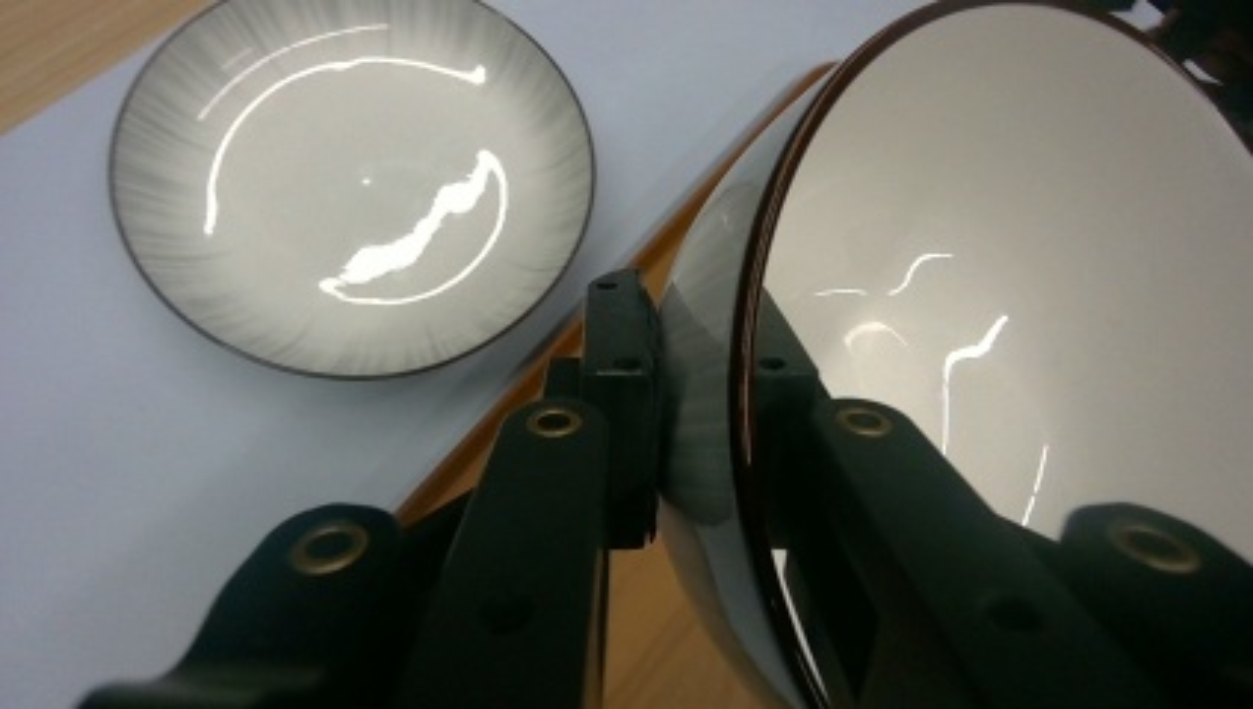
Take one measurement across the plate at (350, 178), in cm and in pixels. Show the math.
Real size ≈ 17.7 cm
Opposite edges: (113, 189), (592, 189)
Apparent size = 592 - 113 = 479 px
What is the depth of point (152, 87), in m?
0.245
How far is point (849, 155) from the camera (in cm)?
12.4
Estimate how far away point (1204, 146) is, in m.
0.118
